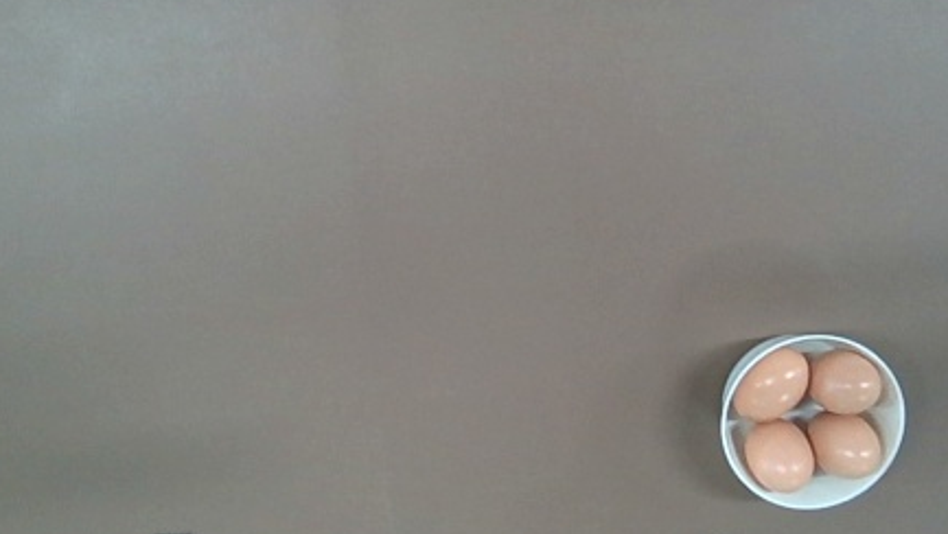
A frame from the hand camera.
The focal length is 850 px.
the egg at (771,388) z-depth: 54.1 centimetres
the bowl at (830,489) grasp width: 11.6 centimetres
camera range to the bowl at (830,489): 56.1 centimetres
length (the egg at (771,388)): 5.3 centimetres
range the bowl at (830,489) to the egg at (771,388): 8.6 centimetres
